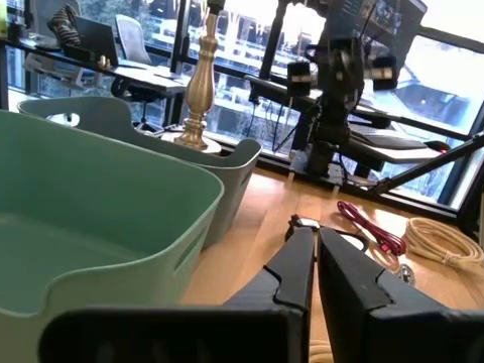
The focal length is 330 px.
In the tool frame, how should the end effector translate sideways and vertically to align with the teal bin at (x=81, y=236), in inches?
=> Left 9.5 inches, down 5.0 inches
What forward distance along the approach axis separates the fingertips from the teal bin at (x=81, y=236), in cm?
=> Around 22.9 centimeters
